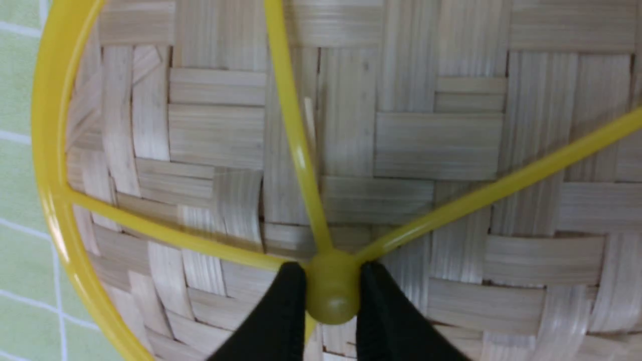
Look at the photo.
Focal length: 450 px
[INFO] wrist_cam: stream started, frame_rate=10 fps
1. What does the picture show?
It shows a close view of dark gripper tips around a yellow piece joined to thin yellow rods, above a woven surface.
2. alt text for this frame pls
Dark gripper tips at a rounded yellow piece over a woven straw-coloured surface.
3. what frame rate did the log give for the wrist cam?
The log gives a frame rate of 10 fps.
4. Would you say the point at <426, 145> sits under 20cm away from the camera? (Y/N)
Y
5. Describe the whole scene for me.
A close-up of a woven, straw-coloured surface made of flat interlaced strips, with glossy yellow rods running across it and a curved yellow band on the left. Blurry dark gripper tips at the bottom are around a rounded yellow piece near where the rods meet. A green surface with pale lines shows along the left edge.
